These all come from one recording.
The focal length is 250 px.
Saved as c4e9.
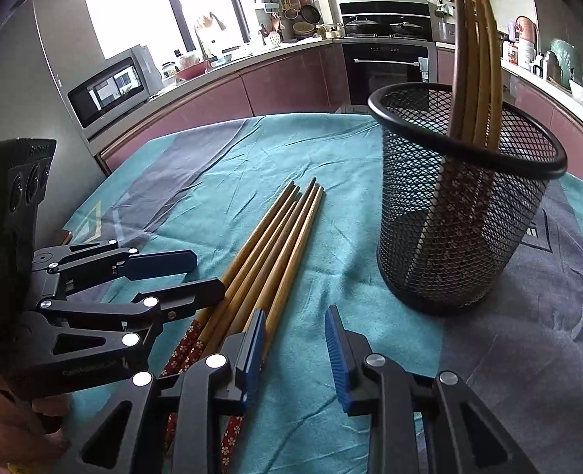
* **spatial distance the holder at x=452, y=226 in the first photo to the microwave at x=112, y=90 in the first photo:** 101 cm
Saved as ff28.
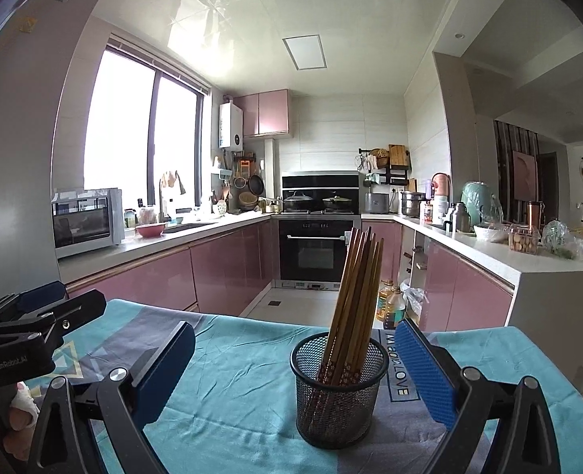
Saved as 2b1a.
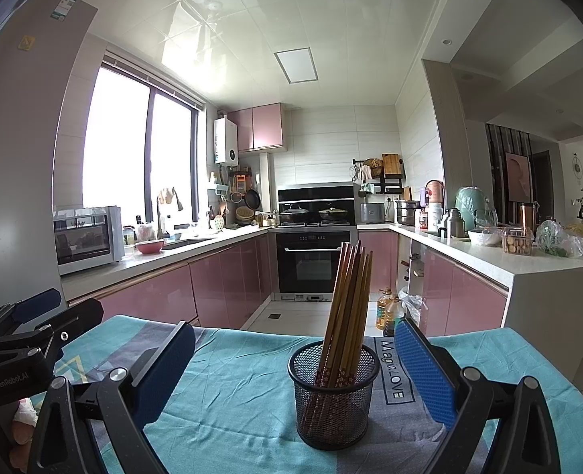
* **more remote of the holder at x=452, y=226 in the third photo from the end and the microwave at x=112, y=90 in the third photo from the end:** the microwave
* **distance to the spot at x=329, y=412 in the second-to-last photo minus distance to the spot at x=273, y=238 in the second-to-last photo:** -231 cm
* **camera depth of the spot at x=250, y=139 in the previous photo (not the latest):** 274 cm
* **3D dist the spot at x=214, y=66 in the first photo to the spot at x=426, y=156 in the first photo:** 159 cm
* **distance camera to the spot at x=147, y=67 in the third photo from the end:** 65 cm
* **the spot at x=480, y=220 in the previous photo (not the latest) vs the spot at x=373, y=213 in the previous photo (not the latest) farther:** the spot at x=373, y=213 in the previous photo (not the latest)
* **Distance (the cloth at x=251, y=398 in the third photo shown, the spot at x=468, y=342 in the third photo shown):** 37 cm
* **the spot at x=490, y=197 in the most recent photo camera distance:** 231 cm
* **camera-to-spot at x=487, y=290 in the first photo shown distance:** 10 cm
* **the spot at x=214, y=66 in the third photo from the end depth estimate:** 118 cm
